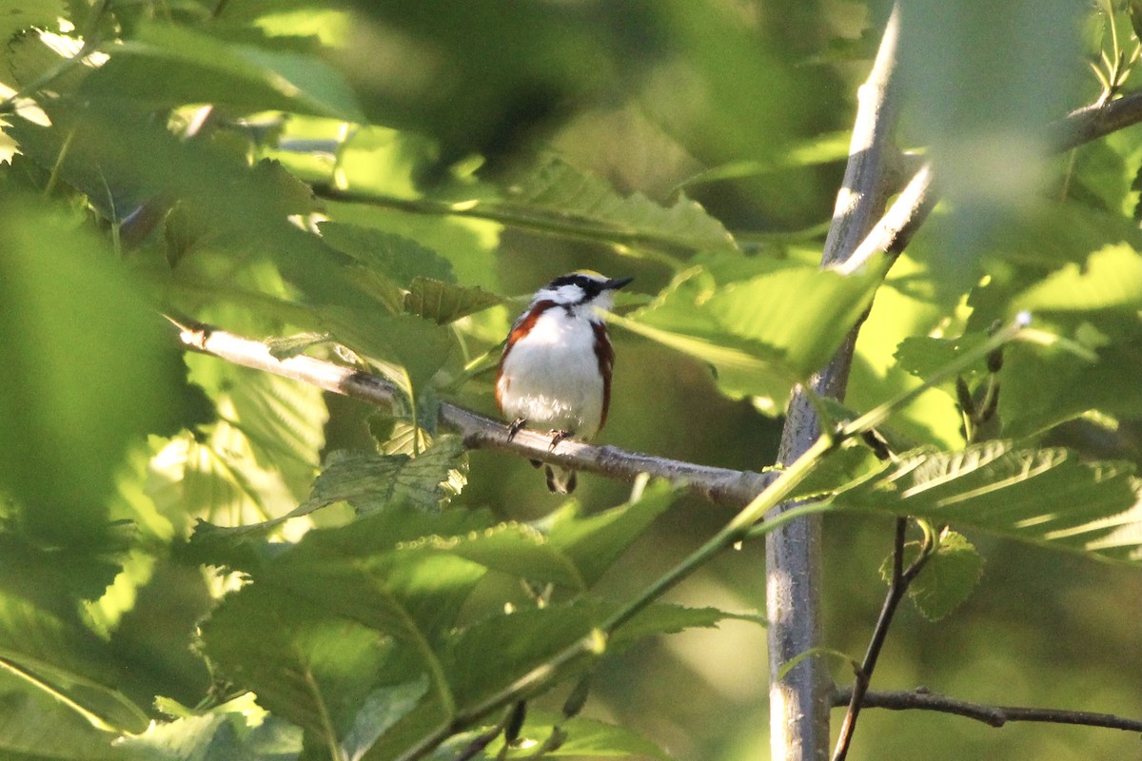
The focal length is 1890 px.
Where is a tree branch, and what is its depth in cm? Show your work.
Pixel: (482, 424)
Endpoints: (181, 338), (752, 497)
Span in pixels = sqrt((752 - 181)^2 + (497 - 338)^2) = 593 px
Actual span ≈ 25.1 cm
Depth = focal length * actual span / span in pixels = 1890 * 25.1 / 593 = 80.0 cm
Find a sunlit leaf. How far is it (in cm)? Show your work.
Pixel: (445, 301)
Endpoints: (404, 299), (502, 302)
Span in pixels = sqrt((502 - 404)^2 + (302 - 299)^2) = 98 px
Actual span ≈ 3.9 cm
Depth = focal length * actual span / span in pixels = 1890 * 3.9 / 98 = 75.2 cm
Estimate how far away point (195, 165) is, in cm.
38.8
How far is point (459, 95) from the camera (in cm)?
39.8
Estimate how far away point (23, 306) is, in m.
0.384
